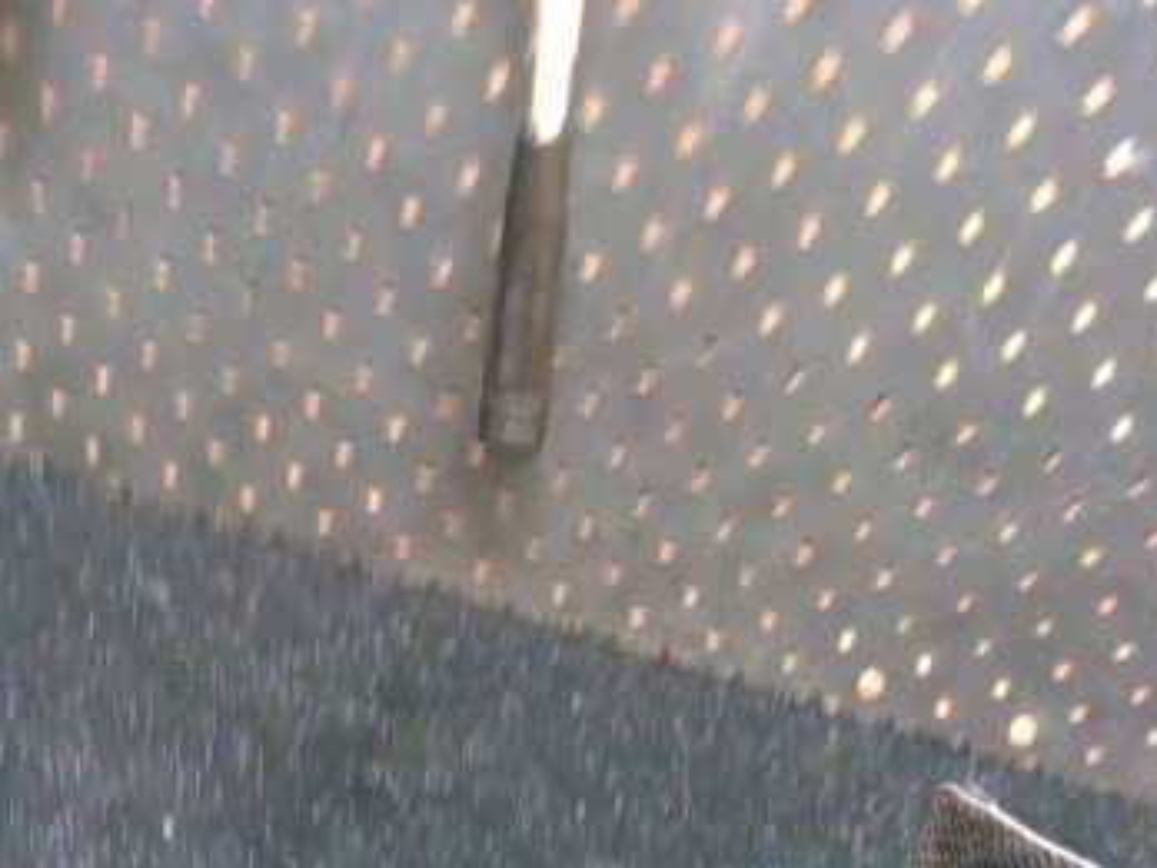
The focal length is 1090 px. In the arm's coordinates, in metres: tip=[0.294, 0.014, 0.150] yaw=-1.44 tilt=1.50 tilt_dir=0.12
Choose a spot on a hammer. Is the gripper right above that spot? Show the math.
Hammer: pixel (530, 167)
Where the gripper would land: below the image
Gap right in the image: about 0.022 m
Gap up in the image: about 0.197 m
Image right, in the arm's axes = (cos(yaw), sin(yaw)) = (cos(-1.44), sin(-1.44)) = (0.130, -0.991)
Image up, in the arm's axes = (-sin(yaw), cos(yaw)) = (0.991, 0.130)
Move = gap right * image right + gap up * image up = 0.022 * (0.130, -0.991) + 0.197 * (0.991, 0.130) = (0.198, 0.004) m
Goal = tip + move = (0.294, 0.014) + (0.198, 0.004) = (0.492, 0.018) m
Length of the move = sqrt(0.198^2 + 0.004^2) = 0.198 m
Lined up (within 0.02 m)? 0.198 >= 0.02, so no
